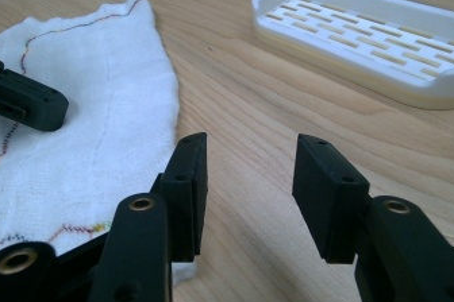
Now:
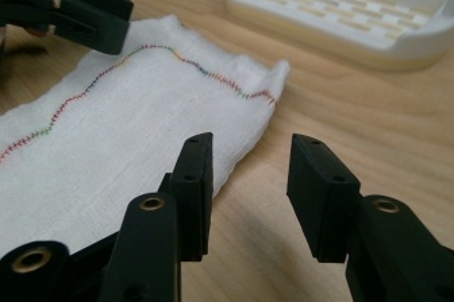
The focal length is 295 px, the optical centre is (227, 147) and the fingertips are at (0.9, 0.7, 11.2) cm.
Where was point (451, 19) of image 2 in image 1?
out of view
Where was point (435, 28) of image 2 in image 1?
out of view
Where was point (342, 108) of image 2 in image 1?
[375, 147]
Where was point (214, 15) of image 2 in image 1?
[242, 40]
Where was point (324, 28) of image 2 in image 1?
[357, 61]
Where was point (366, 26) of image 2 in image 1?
[401, 59]
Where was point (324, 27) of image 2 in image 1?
[357, 59]
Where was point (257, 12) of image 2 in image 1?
[285, 40]
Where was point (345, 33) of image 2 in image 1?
[378, 66]
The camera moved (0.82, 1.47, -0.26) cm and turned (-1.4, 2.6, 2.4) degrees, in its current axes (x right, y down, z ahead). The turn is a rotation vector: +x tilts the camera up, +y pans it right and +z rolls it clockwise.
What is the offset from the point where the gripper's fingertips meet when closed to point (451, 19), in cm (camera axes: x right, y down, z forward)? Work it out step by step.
Same point in image 1: out of view, so can't triangulate
Depth by eye: about 15.7 cm
Right of the camera: about 12.1 cm
Down from the camera: about -6.9 cm
Offset = (right, down, depth) - fingertips = (12.1, -6.9, 15.7) - (0.9, 0.7, 11.2) = (11.2, -7.6, 4.5) cm
Is that point where the fingertips would close? no
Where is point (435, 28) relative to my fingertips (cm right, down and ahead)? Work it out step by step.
Same point in image 1: out of view, so can't triangulate
Depth by eye: about 15.6 cm
Right of the camera = (x - centre x) * depth / focal length = (435 - 227) * 15.6 / 295 = 11.0 cm
Down from the camera = (y - centre y) * depth / focal length = (28 - 147) * 15.6 / 295 = -6.3 cm
Offset = (right, down, depth) - fingertips = (11.0, -6.3, 15.6) - (0.9, 0.7, 11.2) = (10.1, -7.0, 4.4) cm
Is that point where the fingertips would close? no
